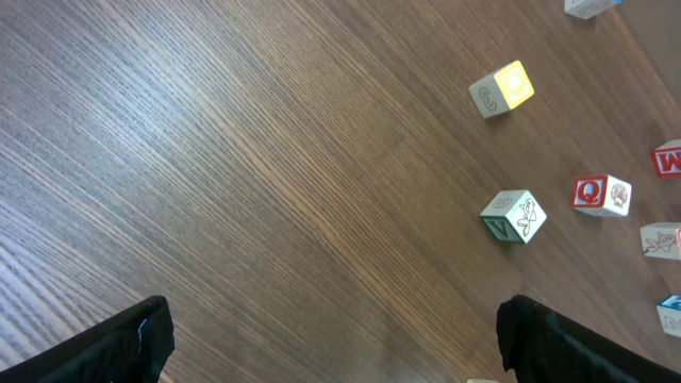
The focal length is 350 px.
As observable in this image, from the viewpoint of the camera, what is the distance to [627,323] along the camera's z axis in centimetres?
33.3

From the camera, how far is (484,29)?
29.8 cm

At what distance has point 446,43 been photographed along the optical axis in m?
0.284

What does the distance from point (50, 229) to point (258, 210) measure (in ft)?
0.376

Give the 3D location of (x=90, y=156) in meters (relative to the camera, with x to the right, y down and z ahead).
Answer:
(-0.146, -0.021, 0.200)

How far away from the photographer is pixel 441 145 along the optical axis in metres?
0.276

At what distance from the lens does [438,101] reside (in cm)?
27.8

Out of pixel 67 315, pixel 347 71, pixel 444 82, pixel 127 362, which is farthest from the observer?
pixel 444 82

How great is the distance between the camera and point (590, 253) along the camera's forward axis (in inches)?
12.71

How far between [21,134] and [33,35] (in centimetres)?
5.7

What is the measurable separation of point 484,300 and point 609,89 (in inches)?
9.97

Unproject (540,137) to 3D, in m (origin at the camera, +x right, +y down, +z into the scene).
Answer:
(0.180, -0.050, 0.311)

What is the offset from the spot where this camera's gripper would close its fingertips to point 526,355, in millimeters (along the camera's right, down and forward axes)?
(48, 7, -9)

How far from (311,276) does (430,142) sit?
0.453ft

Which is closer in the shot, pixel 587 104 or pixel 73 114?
pixel 73 114

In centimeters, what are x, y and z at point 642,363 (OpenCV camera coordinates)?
(5.2, 3.0, 6.0)

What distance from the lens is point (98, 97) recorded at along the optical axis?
20.3 cm

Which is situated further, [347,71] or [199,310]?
[347,71]

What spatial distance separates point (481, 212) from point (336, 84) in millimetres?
156

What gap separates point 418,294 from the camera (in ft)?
0.861

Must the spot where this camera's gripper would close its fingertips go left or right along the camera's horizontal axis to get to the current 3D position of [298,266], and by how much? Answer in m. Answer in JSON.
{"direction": "left", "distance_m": 0.028}

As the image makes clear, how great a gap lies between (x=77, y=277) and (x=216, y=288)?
7.6 centimetres

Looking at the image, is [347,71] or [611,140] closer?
[347,71]

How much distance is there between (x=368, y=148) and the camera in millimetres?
256

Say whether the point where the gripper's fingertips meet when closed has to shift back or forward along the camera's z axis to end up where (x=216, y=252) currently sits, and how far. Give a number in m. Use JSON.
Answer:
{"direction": "forward", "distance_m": 0.123}

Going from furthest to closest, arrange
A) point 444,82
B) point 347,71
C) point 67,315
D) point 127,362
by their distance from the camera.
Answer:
point 444,82, point 347,71, point 67,315, point 127,362

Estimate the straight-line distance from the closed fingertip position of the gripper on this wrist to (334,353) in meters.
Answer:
0.163
